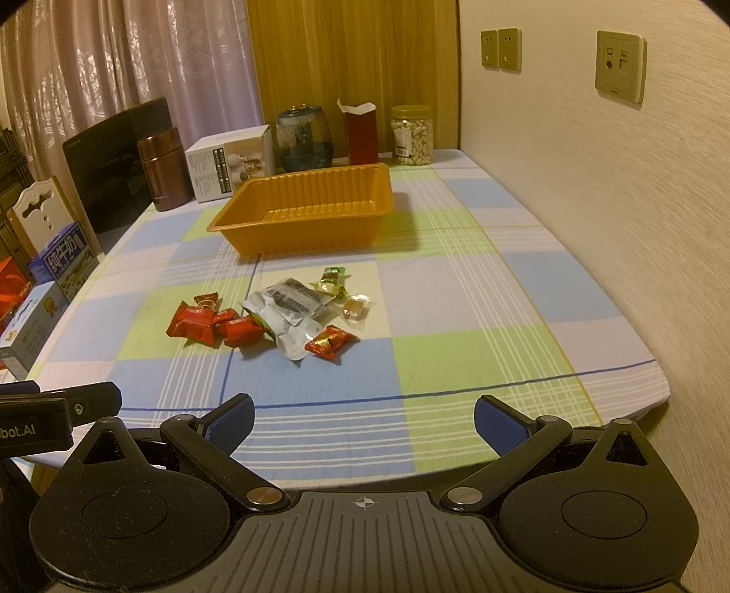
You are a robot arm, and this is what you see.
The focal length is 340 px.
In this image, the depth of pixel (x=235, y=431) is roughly 10.4cm.
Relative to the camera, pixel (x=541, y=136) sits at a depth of 45.1cm.
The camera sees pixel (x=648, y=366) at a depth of 27.6cm.
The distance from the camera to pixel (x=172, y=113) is 131.2cm.
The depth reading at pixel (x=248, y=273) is 47.1cm.
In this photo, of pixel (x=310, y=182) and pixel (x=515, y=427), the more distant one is pixel (x=310, y=182).
